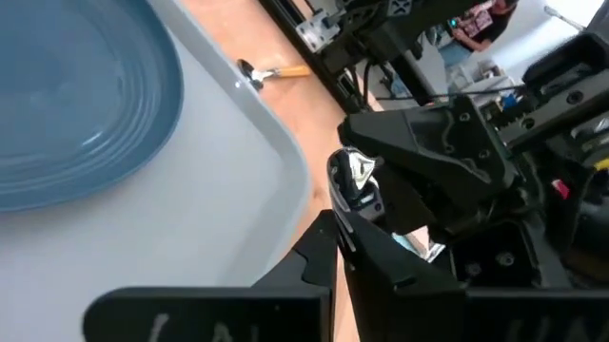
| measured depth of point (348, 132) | 14.9 centimetres |
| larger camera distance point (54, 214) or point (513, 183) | point (54, 214) |
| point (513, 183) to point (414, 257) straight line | 12.8 centimetres |
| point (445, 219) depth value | 17.8 centimetres |
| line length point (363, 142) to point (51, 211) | 19.6 centimetres |
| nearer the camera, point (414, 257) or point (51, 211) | point (414, 257) |
